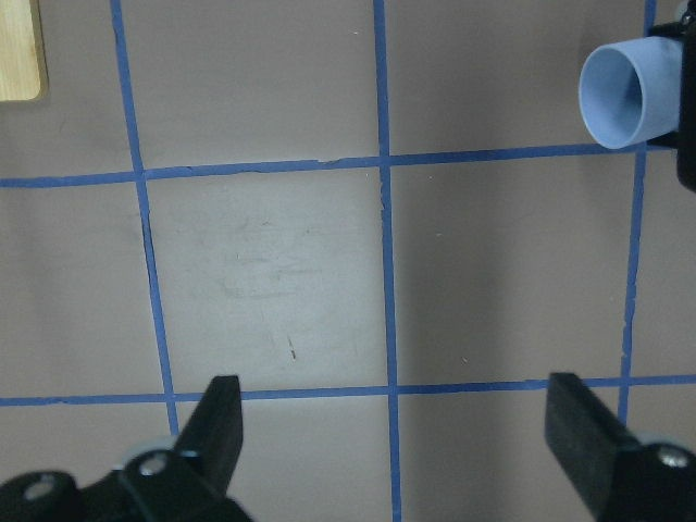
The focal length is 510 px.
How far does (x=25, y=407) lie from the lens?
0.55 meters

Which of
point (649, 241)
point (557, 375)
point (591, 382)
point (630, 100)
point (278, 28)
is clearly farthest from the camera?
point (591, 382)

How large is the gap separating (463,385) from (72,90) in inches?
18.94

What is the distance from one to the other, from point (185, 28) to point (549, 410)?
45.9 cm

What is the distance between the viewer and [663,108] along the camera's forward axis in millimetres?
361

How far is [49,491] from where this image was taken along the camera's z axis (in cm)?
9.1

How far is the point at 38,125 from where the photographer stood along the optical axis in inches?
19.14

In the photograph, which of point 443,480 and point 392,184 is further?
point 443,480

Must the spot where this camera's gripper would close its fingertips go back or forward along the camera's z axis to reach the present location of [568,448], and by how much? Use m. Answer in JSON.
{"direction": "back", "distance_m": 0.031}

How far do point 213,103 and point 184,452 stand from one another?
42.5cm

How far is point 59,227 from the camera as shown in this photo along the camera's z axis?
0.51m

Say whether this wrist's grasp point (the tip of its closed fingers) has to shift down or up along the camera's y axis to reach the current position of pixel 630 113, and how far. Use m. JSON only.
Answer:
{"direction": "up", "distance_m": 0.154}

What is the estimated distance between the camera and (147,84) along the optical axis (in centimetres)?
47.5

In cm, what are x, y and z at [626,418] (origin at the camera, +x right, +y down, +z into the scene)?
(28.3, 16.7, 53.2)

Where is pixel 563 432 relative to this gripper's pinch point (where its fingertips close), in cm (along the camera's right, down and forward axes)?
(4.2, 0.6, -2.7)

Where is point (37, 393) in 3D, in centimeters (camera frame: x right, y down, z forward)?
(-34.6, 14.5, 54.8)

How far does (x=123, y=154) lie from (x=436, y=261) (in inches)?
12.64

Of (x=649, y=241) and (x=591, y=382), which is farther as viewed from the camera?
(x=591, y=382)

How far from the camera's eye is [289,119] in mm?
477

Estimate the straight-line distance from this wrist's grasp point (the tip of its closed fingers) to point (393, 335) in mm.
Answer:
365

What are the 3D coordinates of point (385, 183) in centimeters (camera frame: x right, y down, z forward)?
(2.7, -7.2, 48.7)

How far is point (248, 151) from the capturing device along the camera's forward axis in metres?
0.48

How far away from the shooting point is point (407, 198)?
19.29 inches

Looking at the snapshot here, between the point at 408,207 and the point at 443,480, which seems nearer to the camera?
the point at 408,207

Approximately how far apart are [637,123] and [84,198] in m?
0.50

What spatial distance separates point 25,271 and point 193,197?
0.638ft

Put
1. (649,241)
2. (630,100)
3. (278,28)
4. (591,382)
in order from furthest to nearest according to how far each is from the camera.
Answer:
(591,382), (649,241), (278,28), (630,100)
